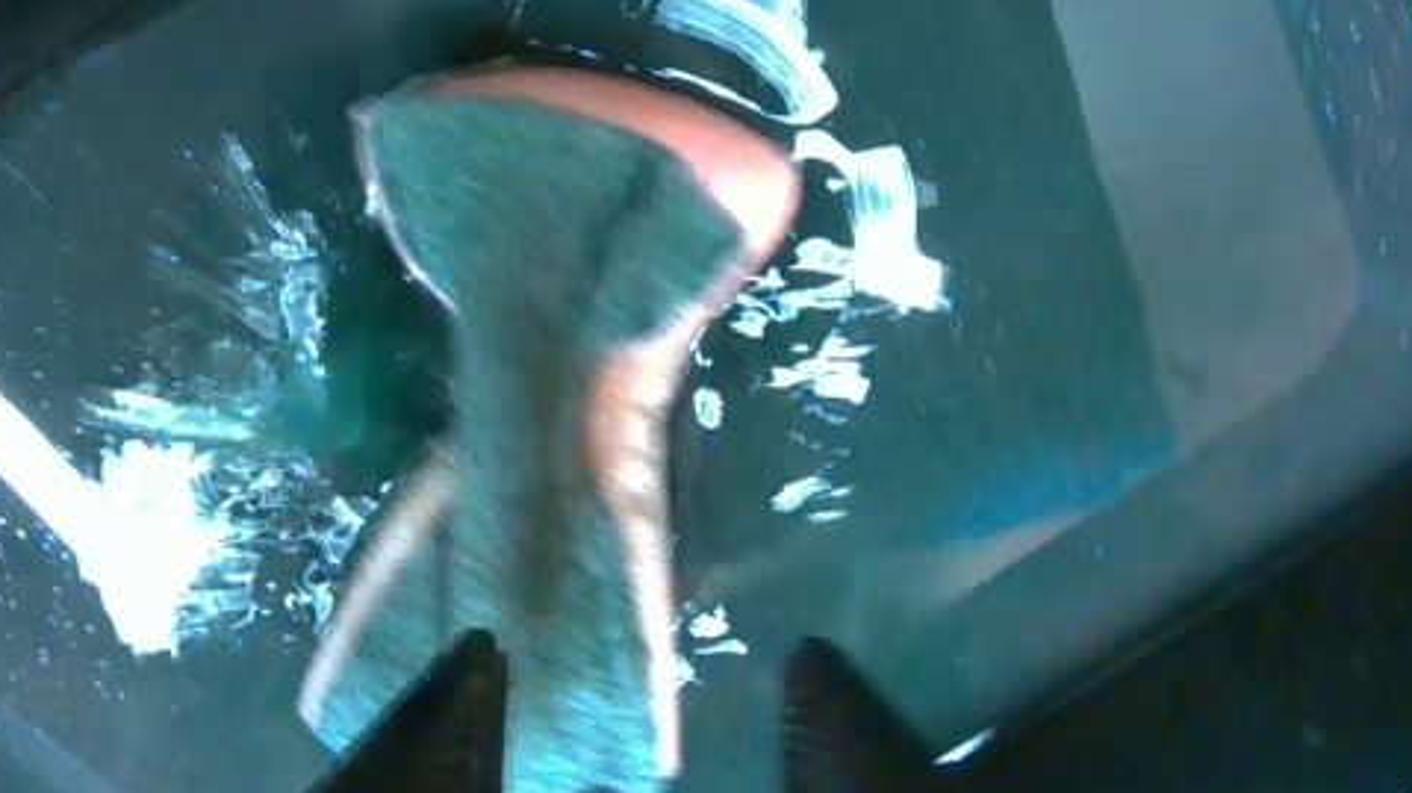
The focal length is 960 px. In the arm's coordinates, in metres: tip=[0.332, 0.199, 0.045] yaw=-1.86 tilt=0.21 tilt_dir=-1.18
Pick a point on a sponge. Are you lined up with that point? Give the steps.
Sponge: at (588, 204)
Going straight down, the gripper lands at: (607, 555)
Gap right in the image ≈ -0.003 m
Gap up in the image ≈ 0.044 m
Image right, in the arm's axes = (cos(yaw), sin(yaw)) = (cos(-1.86), sin(-1.86)) = (-0.285, -0.958)
Image up, in the arm's axes = (-sin(yaw), cos(yaw)) = (0.958, -0.285)
Move = gap right × image right + gap up × image up = -0.003 × (-0.285, -0.958) + 0.044 × (0.958, -0.285) = (0.043, -0.010) m
Goal = tip + move = (0.332, 0.199) + (0.043, -0.010) = (0.375, 0.189) m
Distance to move = √(0.043² + (-0.010)²) = 0.044 m
Lined up (within 0.02 m)? 0.044 ≥ 0.02, so no
